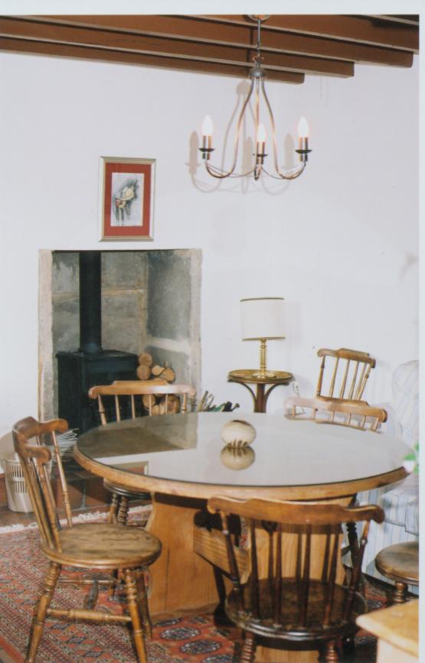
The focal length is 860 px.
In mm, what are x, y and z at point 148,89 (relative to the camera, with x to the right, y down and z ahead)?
(-436, -1665, 5926)

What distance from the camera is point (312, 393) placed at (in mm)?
6383

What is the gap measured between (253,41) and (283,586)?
3390 millimetres

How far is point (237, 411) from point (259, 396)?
1.93 ft

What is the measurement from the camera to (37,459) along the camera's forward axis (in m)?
3.11

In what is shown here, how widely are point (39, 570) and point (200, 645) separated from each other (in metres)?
1.16

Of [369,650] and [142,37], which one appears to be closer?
[369,650]

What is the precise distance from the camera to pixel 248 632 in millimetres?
2770

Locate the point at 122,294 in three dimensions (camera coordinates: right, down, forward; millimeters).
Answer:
(-731, -303, 6984)

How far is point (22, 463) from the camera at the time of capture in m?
3.17

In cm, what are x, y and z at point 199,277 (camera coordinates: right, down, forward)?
(-9, -39, 629)

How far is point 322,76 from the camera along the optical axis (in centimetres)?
605

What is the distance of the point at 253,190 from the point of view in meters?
6.48

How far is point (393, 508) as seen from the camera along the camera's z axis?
4090mm

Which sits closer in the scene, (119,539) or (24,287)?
(119,539)

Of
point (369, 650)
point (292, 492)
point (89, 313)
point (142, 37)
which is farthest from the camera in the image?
point (89, 313)

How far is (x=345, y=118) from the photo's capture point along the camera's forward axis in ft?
19.4

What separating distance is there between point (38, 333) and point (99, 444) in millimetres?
2132

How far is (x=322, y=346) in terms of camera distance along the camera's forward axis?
6.21 metres

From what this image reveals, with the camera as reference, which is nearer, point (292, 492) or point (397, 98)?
point (292, 492)

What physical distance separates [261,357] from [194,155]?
1518 mm

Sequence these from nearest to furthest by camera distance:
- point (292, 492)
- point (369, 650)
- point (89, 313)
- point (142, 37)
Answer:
point (292, 492) → point (369, 650) → point (142, 37) → point (89, 313)

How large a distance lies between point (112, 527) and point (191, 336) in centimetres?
296
